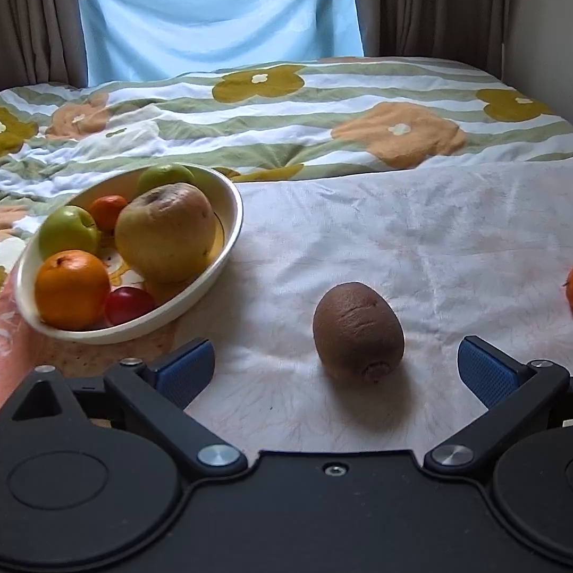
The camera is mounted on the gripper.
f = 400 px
<question>Roughly how far is the brown kiwi @ (357, 331) from the white cloth @ (466, 250) in the actual scene? Answer in a sentence.</question>
<answer>The 3D distance between the brown kiwi @ (357, 331) and the white cloth @ (466, 250) comes to 5.4 inches.</answer>
<question>I need the width of the brown kiwi @ (357, 331). Answer in a sentence.</question>
<answer>A gripper closing on the brown kiwi @ (357, 331) needs an opening of about 2.0 inches.</answer>
<question>How far back from the lens is the brown kiwi @ (357, 331)? Answer in a sentence.</question>
<answer>The brown kiwi @ (357, 331) sits 8.4 inches from the camera.</answer>
